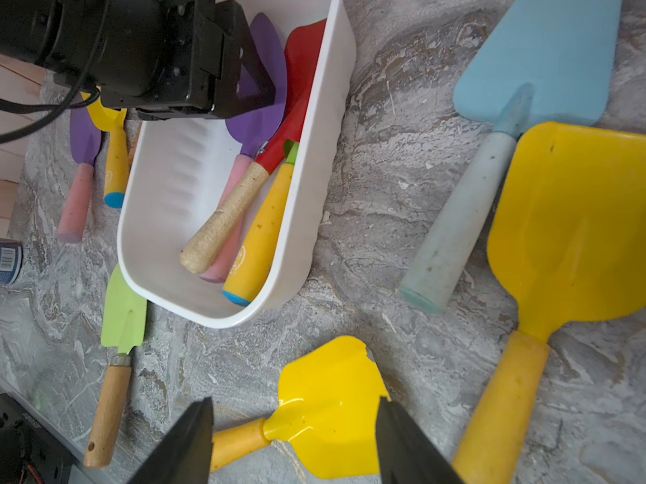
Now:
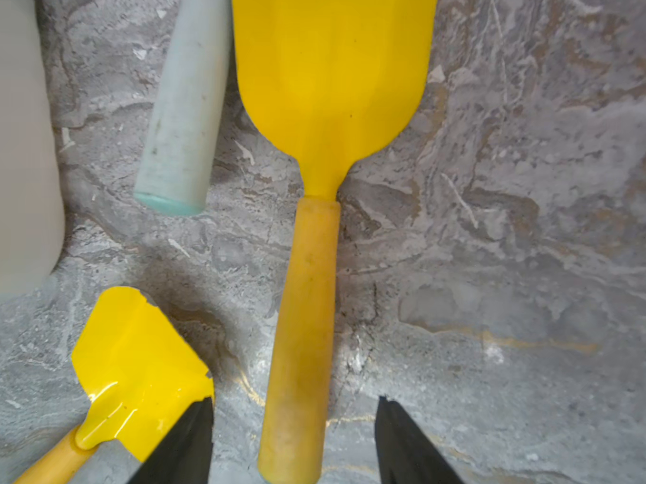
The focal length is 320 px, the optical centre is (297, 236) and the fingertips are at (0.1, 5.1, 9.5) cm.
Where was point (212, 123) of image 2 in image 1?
[465, 259]
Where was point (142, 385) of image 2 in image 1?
[325, 411]
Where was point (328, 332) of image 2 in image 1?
[520, 444]
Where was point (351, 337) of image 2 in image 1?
[526, 455]
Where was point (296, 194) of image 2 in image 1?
[505, 323]
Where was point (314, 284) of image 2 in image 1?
[520, 402]
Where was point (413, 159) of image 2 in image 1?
[624, 337]
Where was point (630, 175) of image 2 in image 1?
out of view
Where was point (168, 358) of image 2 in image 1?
[358, 402]
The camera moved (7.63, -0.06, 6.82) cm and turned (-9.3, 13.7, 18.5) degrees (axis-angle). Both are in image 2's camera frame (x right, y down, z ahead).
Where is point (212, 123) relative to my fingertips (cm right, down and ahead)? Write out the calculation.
Match in image 1: (465, 259)
Lens distortion: small
With the camera's turn undone = (465, 259) rotated by (9.3, -13.7, -18.5) degrees = (370, 169)
Parallax in x = 370 - 212 = 158 px
Pixels from centre = 370 - 297 = 73 px
Depth = (focal length × move right - pixels from centre × move ahead) / parallax = (320 × 7.63 - 73 × 6.82) / 158 = (2441.6 - 497.86) / 158 = 1943.74 / 158 = 12.3 cm
Right of the camera ≈ -3.3 cm
Down from the camera ≈ -4.0 cm
Offset = (right, down, depth) - fingertips = (-3.3, -4.0, 12.3) - (0.1, 5.1, 9.5) = (-3.4, -9.1, 2.8) cm
If I closed now, would that point be between the fingertips? no
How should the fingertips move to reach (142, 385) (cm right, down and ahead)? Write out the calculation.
Match in image 1: (325, 411)
Lens distortion: small
With the camera's turn undone = (325, 411) rotated by (9.3, -13.7, -18.5) degrees = (292, 343)
Parallax in x = 292 - 142 = 150 px
Pixels from centre = 292 - 297 = -5 px
Depth = (focal length × move right - pixels from centre × move ahead) / parallax = (320 × 7.63 - (-5) × 6.82) / 150 = (2441.6 - (-34.1)) / 150 = 2475.7 / 150 = 16.5 cm
Right of the camera ≈ -7.9 cm
Down from the camera ≈ 7.2 cm
Offset = (right, down, depth) - fingertips = (-7.9, 7.2, 16.5) - (0.1, 5.1, 9.5) = (-8.0, 2.1, 7.0) cm
If I closed now, would that point be between the fingertips? no
